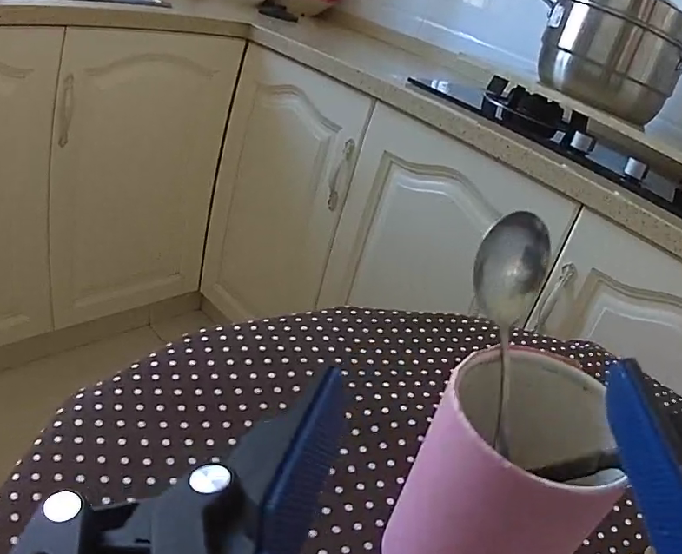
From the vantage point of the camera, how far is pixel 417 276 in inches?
35.83

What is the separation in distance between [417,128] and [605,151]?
0.332m

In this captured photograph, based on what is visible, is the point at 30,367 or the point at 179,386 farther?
the point at 30,367

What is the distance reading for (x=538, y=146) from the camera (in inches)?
29.80

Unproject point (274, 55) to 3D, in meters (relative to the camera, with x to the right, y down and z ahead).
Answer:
(-0.156, -0.450, 1.041)

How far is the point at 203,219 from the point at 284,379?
1.040 metres

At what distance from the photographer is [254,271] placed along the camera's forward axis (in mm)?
1235

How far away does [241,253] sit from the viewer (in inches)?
49.53

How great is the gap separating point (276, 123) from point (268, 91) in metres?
0.075

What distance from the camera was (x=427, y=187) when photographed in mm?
853

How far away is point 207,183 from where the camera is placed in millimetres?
1247

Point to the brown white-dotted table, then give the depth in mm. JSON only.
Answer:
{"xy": [192, 439], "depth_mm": 268}

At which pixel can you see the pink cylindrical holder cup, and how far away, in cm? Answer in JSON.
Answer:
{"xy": [500, 496], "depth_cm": 16.0}

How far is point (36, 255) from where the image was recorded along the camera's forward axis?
987mm

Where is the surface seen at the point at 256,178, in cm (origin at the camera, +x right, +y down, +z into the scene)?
(-19.0, -21.1, 115.4)

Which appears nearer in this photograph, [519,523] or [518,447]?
[519,523]

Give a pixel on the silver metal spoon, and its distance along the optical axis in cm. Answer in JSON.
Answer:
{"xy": [511, 266], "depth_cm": 20.3}

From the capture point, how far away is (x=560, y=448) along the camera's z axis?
209mm

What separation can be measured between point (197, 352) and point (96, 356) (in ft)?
3.275

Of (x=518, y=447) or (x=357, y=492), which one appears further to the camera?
(x=357, y=492)
